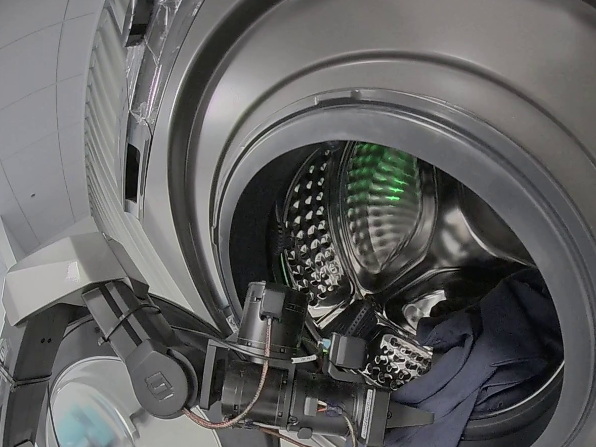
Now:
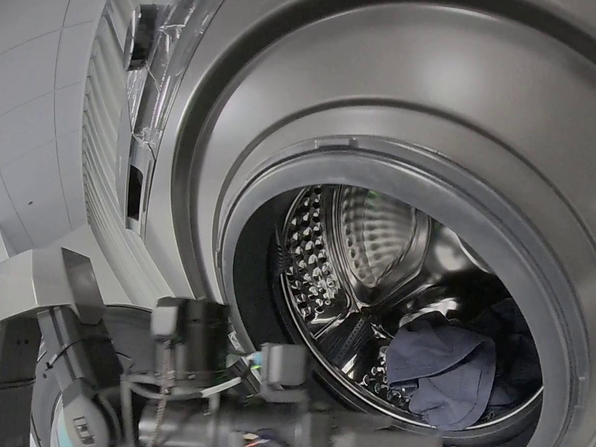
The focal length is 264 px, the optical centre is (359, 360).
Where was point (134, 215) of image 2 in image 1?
[132, 197]
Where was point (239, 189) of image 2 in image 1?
[236, 155]
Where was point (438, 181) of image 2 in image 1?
[449, 131]
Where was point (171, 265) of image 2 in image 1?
[168, 247]
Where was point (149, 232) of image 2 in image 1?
[146, 214]
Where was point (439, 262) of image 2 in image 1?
[445, 247]
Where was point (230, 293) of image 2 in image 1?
[227, 272]
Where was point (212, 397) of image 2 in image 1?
moved
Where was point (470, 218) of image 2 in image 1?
[485, 169]
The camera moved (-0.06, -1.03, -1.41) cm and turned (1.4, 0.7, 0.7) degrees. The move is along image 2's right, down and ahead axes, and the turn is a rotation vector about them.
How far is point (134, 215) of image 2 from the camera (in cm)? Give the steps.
Same point in image 1: (132, 197)
Lens distortion: too large to triangulate
Depth ~ 26.2 cm
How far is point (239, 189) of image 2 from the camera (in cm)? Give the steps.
Same point in image 1: (236, 155)
Lens distortion: too large to triangulate
Depth ~ 15.3 cm
